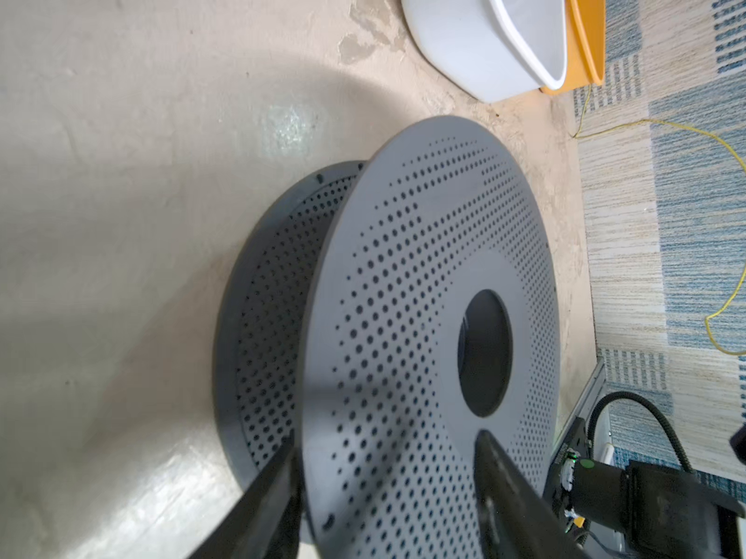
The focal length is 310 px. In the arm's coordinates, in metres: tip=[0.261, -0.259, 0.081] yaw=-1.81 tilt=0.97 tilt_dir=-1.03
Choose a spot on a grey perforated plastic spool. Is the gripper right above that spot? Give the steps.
Grey perforated plastic spool: pixel (262, 307)
Spot straight below the gripper: (386, 449)
Gap right in the image: about -0.014 m
Gap up in the image: about 0.042 m
Image right, in the arm's axes = (cos(yaw), sin(yaw)) = (cos(-1.81), sin(-1.81)) = (-0.237, -0.972)
Image up, in the arm's axes = (-sin(yaw), cos(yaw)) = (0.972, -0.237)
Move = gap right * image right + gap up * image up = -0.014 * (-0.237, -0.972) + 0.042 * (0.972, -0.237) = (0.044, 0.004) m
New position = tip + move = (0.261, -0.259) + (0.044, 0.004) = (0.305, -0.255) m
Distance to move = sqrt(0.044^2 + 0.004^2) = 0.044 m
Lined up (within 0.02 m)? 0.044 >= 0.02, so no
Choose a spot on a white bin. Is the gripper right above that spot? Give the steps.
White bin: pixel (495, 43)
Spot straight below the gripper: (386, 449)
Gap right in the image: about 0.101 m
Gap up in the image: about 0.199 m
Image right, in the arm's axes = (cos(yaw), sin(yaw)) = (cos(-1.81), sin(-1.81)) = (-0.237, -0.972)
Image up, in the arm's axes = (-sin(yaw), cos(yaw)) = (0.972, -0.237)
Move = gap right * image right + gap up * image up = 0.101 * (-0.237, -0.972) + 0.199 * (0.972, -0.237) = (0.169, -0.145) m
New position = tip + move = (0.261, -0.259) + (0.169, -0.145) = (0.430, -0.404) m
Distance to move = sqrt(0.169^2 + (-0.145)^2) = 0.223 m
Lined up (within 0.02 m)? 0.223 >= 0.02, so no
